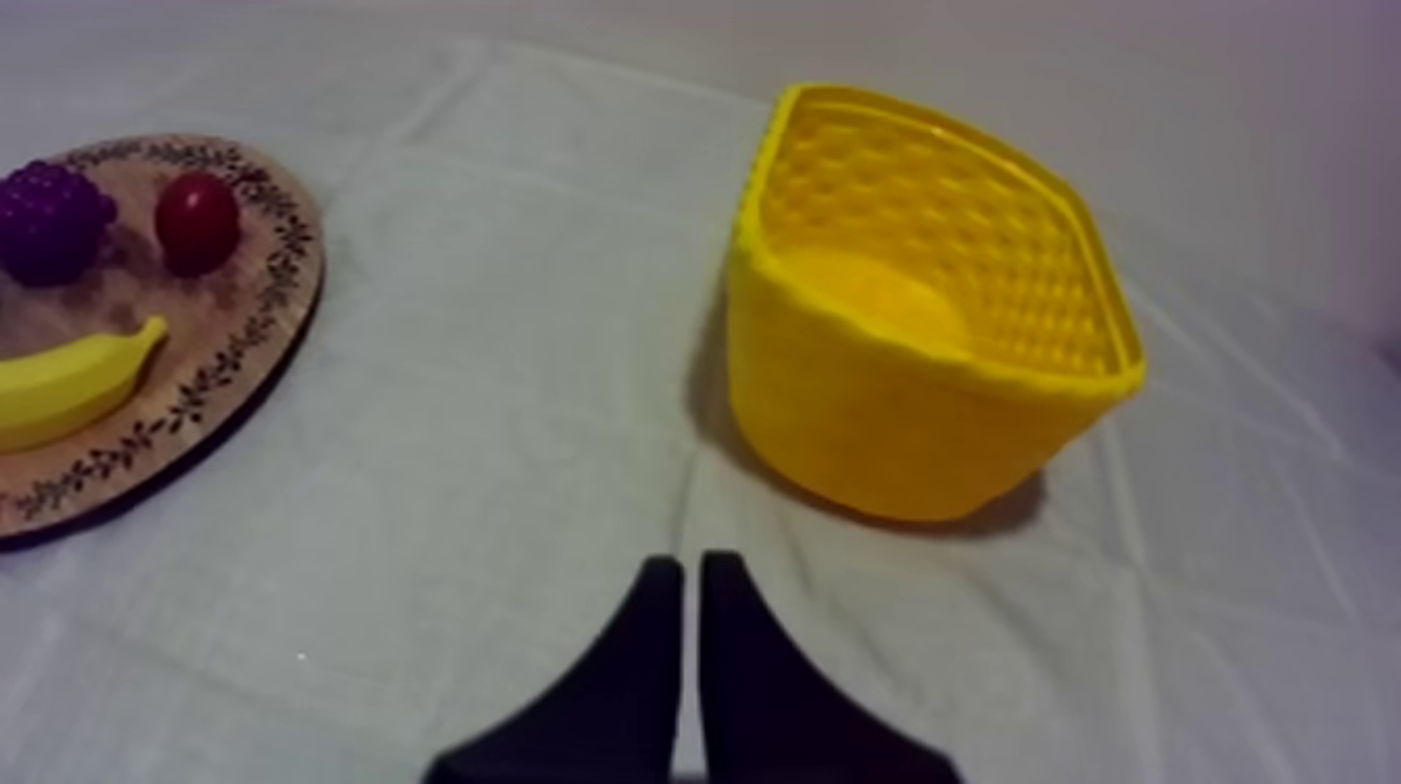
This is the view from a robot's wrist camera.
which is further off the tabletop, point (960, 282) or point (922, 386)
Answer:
Point (922, 386).
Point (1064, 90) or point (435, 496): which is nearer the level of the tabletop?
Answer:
Point (435, 496).
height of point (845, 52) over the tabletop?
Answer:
~2.2 inches.
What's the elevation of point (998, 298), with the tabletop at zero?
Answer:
~1.2 inches.
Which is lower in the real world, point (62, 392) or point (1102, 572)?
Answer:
Point (1102, 572).
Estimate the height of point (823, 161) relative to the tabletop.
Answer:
~2.5 inches.
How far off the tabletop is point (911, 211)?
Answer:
~1.8 inches.
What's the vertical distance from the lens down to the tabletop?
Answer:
~10.4 inches.
